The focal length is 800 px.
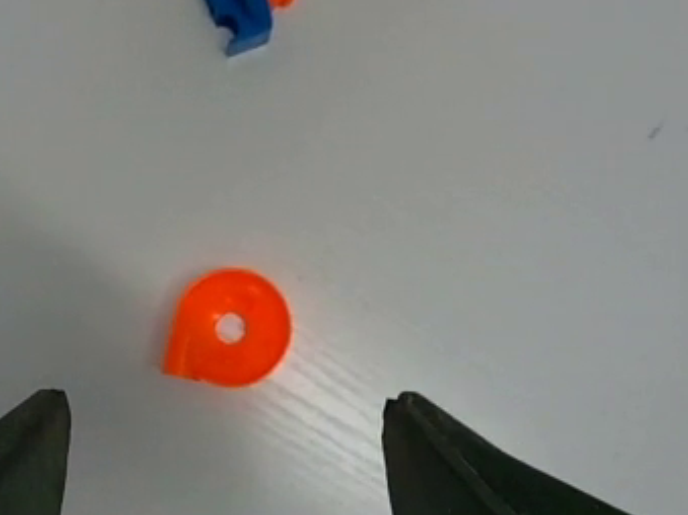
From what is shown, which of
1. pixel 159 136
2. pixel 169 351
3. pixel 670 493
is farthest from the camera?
pixel 670 493

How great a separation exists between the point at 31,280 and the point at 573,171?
23.8 cm

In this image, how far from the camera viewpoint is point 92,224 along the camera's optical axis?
1.065 feet

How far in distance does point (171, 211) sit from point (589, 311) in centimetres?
18.5

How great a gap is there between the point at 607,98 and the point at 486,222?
80 millimetres

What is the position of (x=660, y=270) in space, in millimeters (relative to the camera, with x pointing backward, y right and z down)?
(-369, 137, 6)

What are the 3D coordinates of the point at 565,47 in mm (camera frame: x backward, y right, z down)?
(-374, 97, -93)

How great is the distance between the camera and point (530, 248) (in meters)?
0.359

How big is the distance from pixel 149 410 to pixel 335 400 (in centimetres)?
7.8

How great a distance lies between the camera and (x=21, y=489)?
0.108 m

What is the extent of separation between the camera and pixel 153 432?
12.56 inches

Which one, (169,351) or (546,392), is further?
(546,392)

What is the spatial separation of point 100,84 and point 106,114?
1.4cm

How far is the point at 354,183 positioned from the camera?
0.348 metres

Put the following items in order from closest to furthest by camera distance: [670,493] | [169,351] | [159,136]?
[169,351] → [159,136] → [670,493]

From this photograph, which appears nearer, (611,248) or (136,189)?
(136,189)

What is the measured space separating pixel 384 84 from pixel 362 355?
118 mm

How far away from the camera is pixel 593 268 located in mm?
363

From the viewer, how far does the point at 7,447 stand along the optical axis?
0.347ft

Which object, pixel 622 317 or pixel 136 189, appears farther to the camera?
pixel 622 317

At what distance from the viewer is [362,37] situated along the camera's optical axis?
1.170 feet

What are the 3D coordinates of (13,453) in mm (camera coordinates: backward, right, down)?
(-104, -46, 27)

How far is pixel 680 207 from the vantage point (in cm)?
37.5
